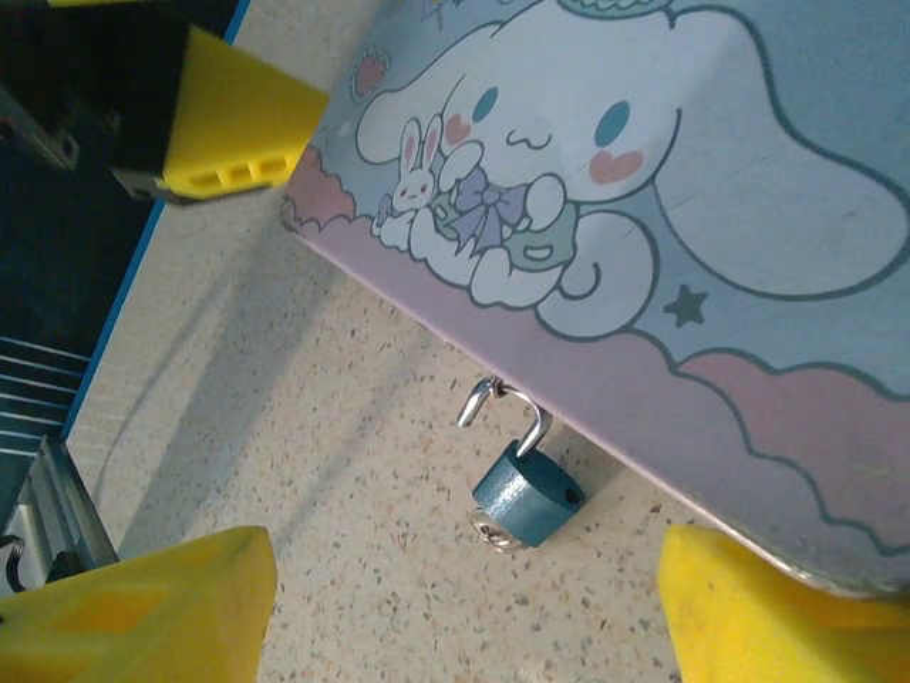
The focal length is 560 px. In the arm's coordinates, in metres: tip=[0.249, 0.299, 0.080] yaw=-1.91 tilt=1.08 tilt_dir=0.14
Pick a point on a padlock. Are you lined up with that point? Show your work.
Padlock: at (526, 490)
Spot straight below the gripper: (644, 572)
Error right in the picture ≈ -0.020 m
Error up in the picture ≈ 0.021 m
Picture right, in the arm's axes = (cos(yaw), sin(yaw)) = (cos(-1.91), sin(-1.91)) = (-0.333, -0.943)
Picture up, in the arm's axes = (-sin(yaw), cos(yaw)) = (0.943, -0.333)
Move = error right * picture right + error up * picture up = -0.020 * (-0.333, -0.943) + 0.021 * (0.943, -0.333) = (0.026, 0.012) m
Target = tip + move = (0.249, 0.299) + (0.026, 0.012) = (0.275, 0.311) m
Length of the move = sqrt(0.026^2 + 0.012^2) = 0.029 m
Lined up (within 0.02 m)? 0.029 >= 0.02, so no
